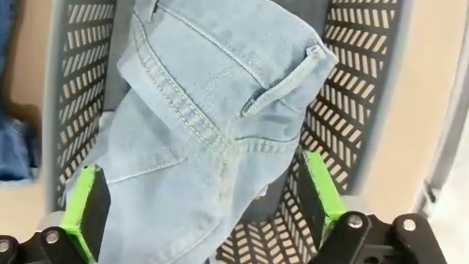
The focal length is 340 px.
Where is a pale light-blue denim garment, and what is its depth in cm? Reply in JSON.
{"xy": [223, 68], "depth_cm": 18.2}
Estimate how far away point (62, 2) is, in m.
0.184
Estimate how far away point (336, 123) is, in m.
0.269
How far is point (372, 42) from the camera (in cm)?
23.2
